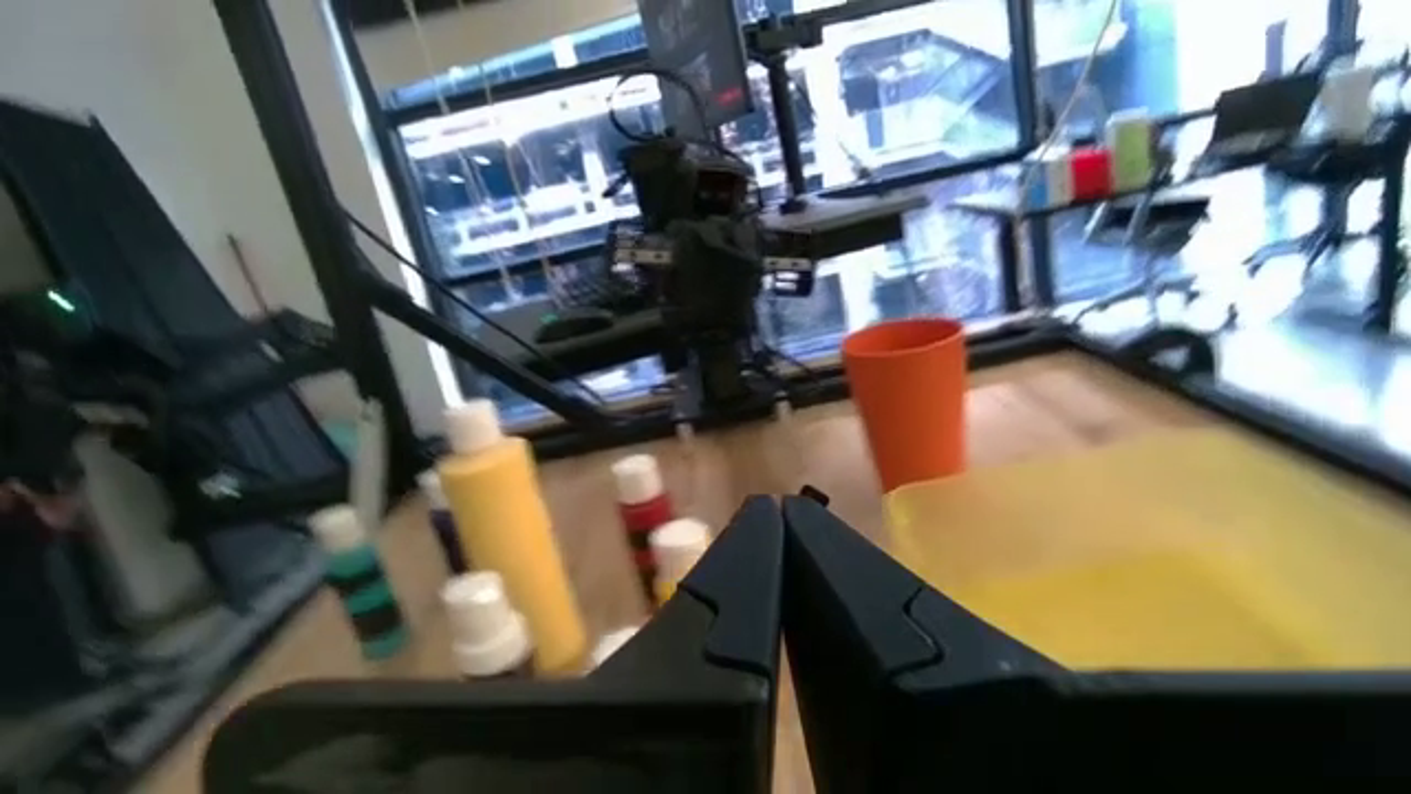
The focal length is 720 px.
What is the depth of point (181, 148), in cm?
305.0
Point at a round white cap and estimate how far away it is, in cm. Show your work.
Position in the image: (492, 647)
Endpoints: (453, 630), (522, 615)
Apparent span = √((522 − 453)² + (630 − 615)²) = 71 px
Physical span ≈ 3.1 cm
Depth = focal length × physical span ÷ apparent span = 720 × 3.1 ÷ 71 = 31.4 cm
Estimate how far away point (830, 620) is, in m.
0.074
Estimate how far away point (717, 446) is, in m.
0.718
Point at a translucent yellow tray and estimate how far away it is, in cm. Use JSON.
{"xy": [1173, 552], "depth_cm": 39.8}
